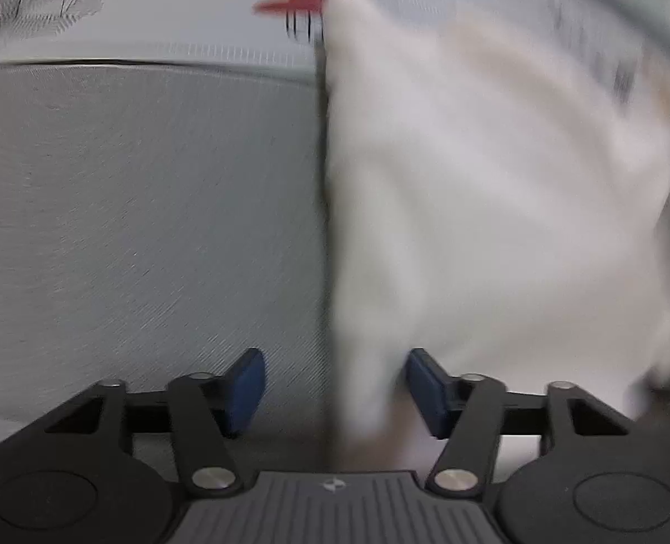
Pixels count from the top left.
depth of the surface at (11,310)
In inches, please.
5.7 in
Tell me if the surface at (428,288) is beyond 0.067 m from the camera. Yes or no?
yes
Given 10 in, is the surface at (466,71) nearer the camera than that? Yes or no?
yes
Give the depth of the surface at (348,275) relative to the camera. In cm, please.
16.1 cm
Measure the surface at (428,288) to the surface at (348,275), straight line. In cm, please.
3.2 cm
